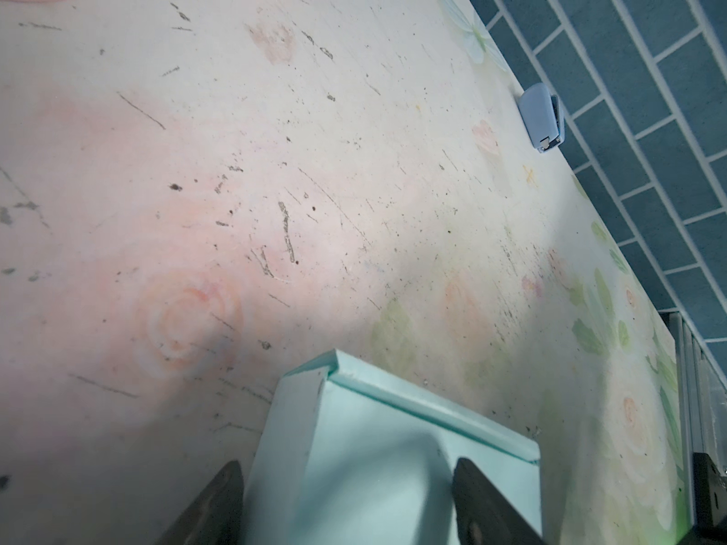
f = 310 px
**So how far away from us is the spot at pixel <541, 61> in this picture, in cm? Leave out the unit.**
43.7

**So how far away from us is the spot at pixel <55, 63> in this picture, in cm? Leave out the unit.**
10.9

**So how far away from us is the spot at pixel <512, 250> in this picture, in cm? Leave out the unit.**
25.6

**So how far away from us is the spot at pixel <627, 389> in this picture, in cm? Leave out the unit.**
30.1

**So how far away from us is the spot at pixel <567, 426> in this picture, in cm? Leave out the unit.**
22.3

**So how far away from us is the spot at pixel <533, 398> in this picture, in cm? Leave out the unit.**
20.9

